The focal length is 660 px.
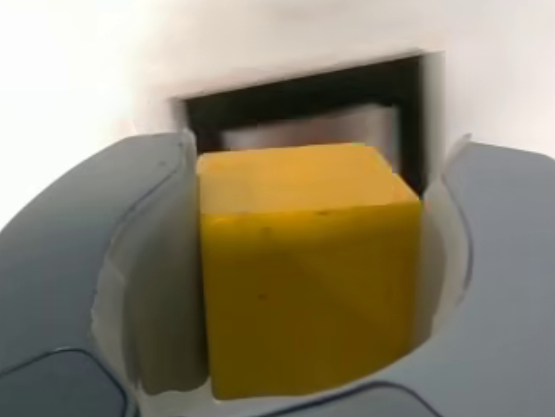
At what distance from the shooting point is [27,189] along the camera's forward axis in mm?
251

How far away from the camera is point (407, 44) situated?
0.25 meters

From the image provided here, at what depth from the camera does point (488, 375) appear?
0.07m

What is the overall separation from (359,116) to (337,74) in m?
0.02

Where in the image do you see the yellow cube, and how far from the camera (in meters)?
[315,274], 0.112 meters

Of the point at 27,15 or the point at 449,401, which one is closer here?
the point at 449,401

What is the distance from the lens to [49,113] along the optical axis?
238 millimetres

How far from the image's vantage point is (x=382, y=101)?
0.26 m

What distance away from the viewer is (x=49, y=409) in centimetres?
6.7

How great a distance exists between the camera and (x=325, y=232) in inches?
4.34

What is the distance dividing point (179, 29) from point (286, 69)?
0.139ft

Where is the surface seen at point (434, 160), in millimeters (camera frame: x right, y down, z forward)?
(62, -19, 271)

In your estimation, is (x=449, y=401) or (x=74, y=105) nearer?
(x=449, y=401)

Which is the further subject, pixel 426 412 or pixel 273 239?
pixel 273 239

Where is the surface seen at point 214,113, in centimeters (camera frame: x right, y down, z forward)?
(-2.4, -3.6, 24.8)

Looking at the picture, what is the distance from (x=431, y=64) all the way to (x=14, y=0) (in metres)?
0.15

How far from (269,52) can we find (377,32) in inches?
1.55

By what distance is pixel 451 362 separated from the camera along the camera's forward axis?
0.221ft
